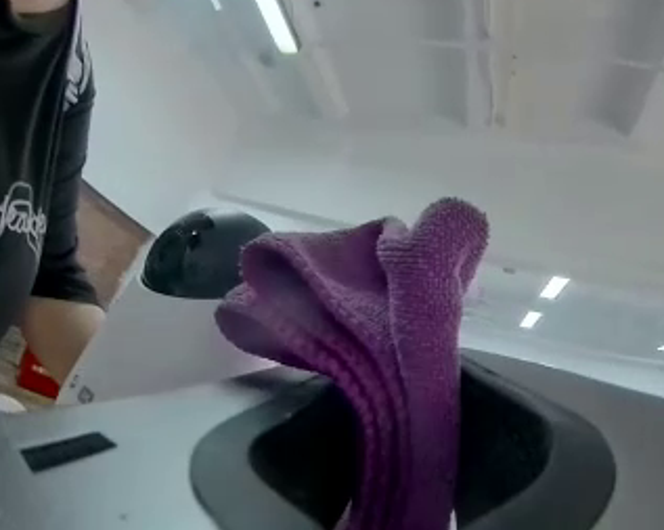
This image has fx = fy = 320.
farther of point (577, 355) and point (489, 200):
point (577, 355)
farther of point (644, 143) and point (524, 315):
point (524, 315)
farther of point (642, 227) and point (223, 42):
point (223, 42)
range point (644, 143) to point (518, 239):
5.3 feet
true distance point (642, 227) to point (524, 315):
13.7 feet
